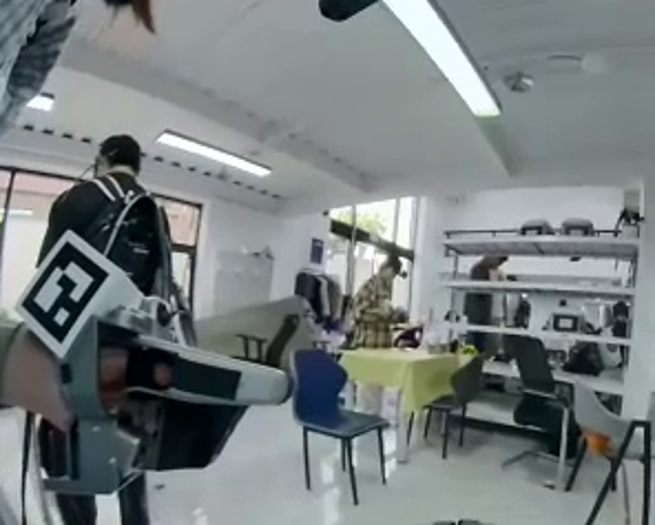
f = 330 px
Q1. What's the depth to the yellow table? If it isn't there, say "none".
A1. 2.11m

